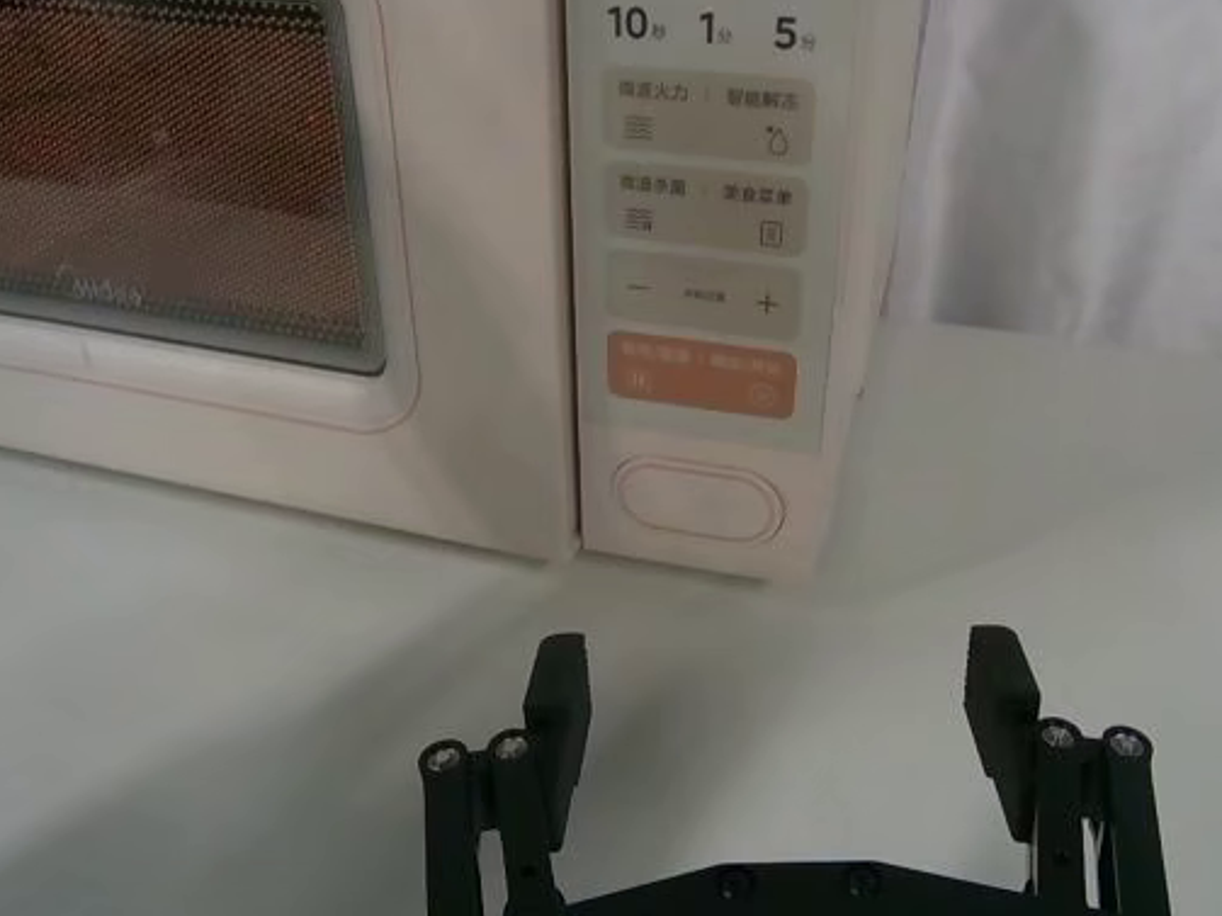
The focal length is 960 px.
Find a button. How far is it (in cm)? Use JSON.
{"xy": [693, 499], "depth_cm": 31.5}
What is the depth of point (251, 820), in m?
0.249
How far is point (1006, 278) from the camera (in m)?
0.615
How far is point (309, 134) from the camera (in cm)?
29.2
